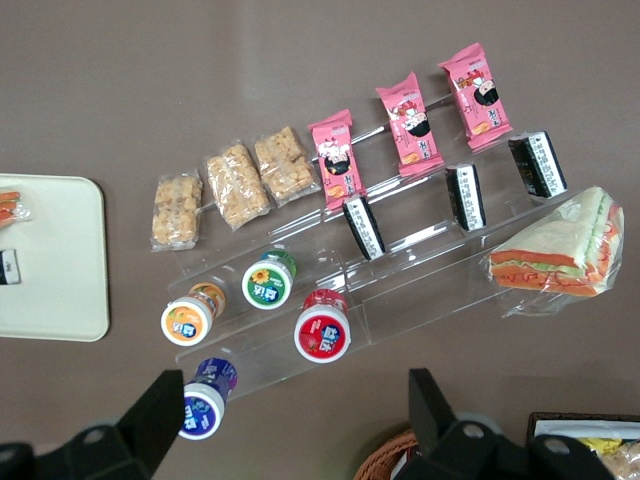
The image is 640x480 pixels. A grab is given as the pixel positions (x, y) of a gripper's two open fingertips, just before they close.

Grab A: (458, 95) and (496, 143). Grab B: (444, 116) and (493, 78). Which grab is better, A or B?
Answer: B

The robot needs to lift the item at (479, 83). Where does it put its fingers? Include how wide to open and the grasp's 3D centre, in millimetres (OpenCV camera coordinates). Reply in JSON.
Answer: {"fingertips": [[441, 116], [499, 85]], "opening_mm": 86, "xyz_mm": [195, -187, 514]}

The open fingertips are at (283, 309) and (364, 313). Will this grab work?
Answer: Yes

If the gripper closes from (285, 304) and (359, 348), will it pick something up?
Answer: Yes

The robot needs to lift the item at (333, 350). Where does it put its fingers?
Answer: [[287, 321], [358, 330]]

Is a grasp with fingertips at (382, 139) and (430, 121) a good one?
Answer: Yes

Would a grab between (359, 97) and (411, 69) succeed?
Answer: No

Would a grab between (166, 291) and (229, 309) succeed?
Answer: Yes

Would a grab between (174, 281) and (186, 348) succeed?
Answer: Yes

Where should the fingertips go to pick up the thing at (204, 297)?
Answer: [[171, 291], [215, 337]]

